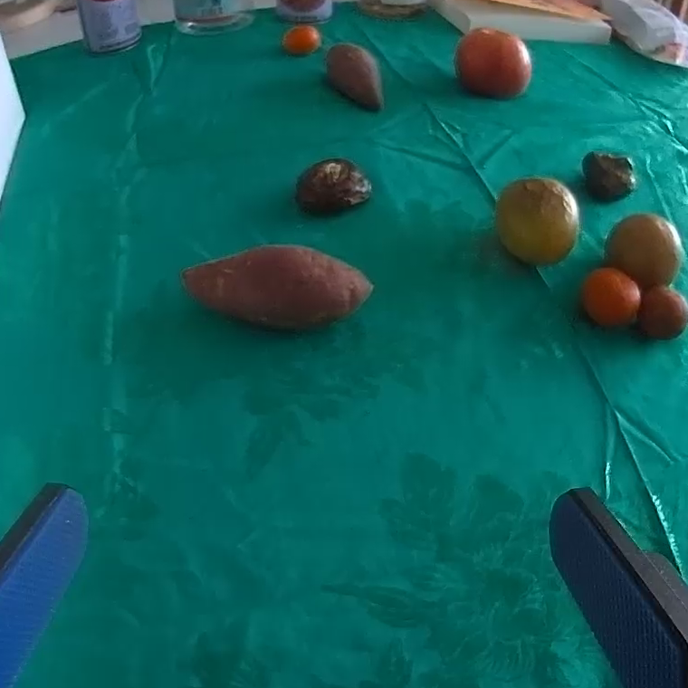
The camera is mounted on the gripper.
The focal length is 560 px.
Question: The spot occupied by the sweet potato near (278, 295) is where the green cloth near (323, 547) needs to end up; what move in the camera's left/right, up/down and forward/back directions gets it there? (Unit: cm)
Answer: left: 2cm, up: 10cm and forward: 5cm

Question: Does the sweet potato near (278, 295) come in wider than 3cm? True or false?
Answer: true

